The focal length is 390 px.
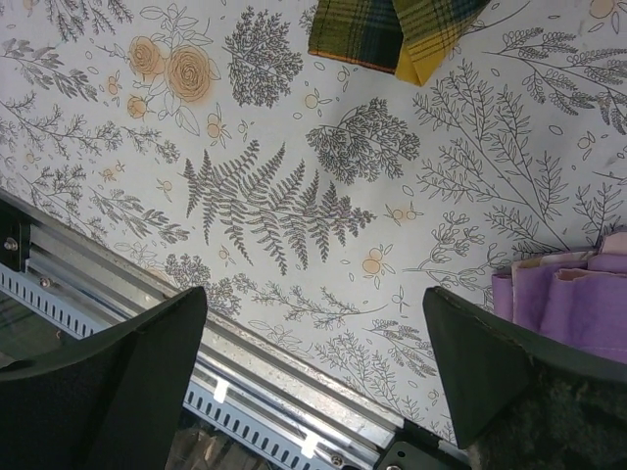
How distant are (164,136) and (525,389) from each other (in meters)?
0.30

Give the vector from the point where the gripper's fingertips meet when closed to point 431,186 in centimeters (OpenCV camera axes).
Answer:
(7.5, -5.3, 9.8)

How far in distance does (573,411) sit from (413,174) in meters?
0.20

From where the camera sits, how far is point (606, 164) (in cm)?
21.2

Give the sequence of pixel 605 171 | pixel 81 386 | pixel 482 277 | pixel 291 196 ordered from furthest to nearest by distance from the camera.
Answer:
pixel 291 196, pixel 482 277, pixel 605 171, pixel 81 386

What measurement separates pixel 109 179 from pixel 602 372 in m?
0.37

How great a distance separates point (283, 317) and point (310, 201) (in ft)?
0.34

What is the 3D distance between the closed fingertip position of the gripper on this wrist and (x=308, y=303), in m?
0.16

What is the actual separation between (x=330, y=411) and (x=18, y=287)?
14.87 inches

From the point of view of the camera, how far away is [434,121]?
0.23 m

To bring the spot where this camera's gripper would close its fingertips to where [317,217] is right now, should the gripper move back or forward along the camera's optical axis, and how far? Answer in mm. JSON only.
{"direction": "forward", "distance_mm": 133}

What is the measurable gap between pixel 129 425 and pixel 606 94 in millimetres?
259

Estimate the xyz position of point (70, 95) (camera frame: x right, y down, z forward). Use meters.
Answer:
(-0.211, -0.123, 0.324)

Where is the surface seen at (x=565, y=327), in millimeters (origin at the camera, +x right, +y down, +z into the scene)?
(149, 53, 227)

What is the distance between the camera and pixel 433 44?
206 millimetres

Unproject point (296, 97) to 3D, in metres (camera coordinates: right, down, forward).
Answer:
(-0.014, -0.096, 0.260)

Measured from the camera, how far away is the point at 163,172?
316 mm

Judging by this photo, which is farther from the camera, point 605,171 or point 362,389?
point 362,389

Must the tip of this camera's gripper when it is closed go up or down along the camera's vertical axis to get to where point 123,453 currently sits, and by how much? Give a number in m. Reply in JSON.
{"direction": "down", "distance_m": 0.030}

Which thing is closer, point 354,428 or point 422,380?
point 422,380

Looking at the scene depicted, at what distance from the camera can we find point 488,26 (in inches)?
8.31

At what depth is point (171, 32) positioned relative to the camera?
0.28 m

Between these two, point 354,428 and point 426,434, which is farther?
point 354,428

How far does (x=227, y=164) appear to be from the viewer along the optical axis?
293 millimetres

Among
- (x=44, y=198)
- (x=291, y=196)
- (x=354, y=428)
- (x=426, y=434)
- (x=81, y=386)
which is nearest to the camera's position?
(x=81, y=386)

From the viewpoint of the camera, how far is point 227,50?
26.6 centimetres

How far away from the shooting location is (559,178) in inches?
8.74
